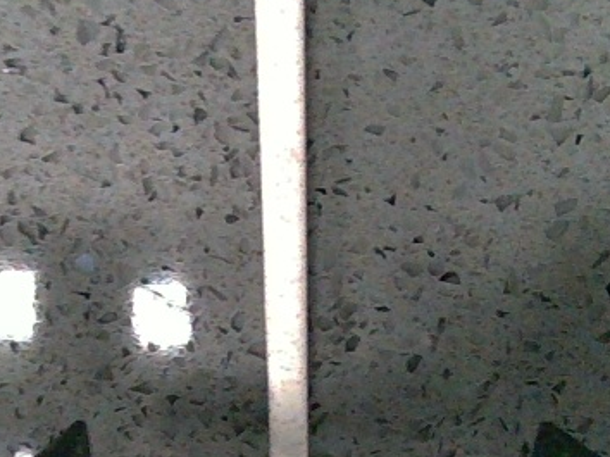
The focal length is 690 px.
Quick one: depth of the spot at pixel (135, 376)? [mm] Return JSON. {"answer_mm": 107}
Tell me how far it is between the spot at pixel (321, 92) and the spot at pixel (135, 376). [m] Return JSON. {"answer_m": 0.05}
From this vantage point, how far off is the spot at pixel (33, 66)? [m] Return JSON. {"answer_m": 0.10}
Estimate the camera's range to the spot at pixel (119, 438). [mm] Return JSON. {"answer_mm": 108}
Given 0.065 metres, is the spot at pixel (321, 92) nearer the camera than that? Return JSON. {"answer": false}
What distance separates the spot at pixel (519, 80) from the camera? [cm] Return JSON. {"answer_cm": 11}
